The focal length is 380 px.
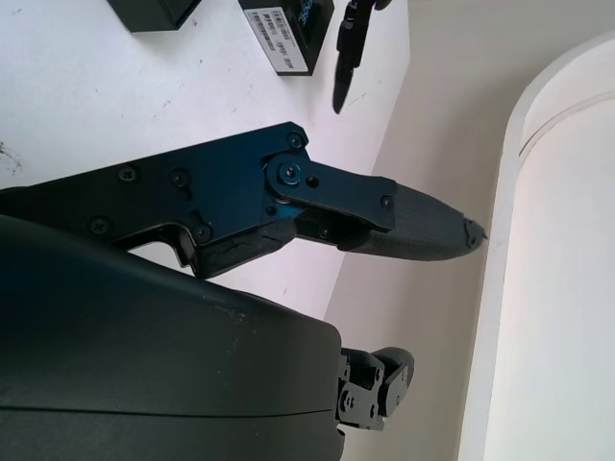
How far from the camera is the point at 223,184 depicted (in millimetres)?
82

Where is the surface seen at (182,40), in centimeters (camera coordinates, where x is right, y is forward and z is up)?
(-10.0, 28.2, 14.3)

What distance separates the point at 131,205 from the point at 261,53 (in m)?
0.354

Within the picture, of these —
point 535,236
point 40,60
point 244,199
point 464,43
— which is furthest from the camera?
point 464,43

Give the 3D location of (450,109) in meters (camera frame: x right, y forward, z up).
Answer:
(0.374, 1.045, 0.337)

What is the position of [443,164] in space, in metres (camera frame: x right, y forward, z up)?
(0.330, 0.972, 0.172)

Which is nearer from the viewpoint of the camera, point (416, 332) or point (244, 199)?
point (244, 199)

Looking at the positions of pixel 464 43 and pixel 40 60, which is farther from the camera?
pixel 464 43

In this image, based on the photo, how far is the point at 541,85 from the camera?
81.6 centimetres

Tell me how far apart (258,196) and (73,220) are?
1.41 inches

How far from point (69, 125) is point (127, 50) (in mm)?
64

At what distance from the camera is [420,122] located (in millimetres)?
1052

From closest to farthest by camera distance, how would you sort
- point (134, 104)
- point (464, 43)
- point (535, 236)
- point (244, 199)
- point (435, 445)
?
1. point (244, 199)
2. point (134, 104)
3. point (435, 445)
4. point (535, 236)
5. point (464, 43)

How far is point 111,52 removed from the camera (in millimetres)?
234

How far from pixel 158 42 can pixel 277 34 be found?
121 mm

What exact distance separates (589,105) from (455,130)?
12.76 inches

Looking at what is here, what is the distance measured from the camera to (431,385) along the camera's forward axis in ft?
2.286

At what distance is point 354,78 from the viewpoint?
0.675m

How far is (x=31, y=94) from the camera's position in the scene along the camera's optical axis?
0.197 meters

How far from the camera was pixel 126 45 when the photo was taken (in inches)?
9.48

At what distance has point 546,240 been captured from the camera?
2.529ft

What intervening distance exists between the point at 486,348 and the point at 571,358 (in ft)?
0.621

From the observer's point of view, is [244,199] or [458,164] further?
[458,164]
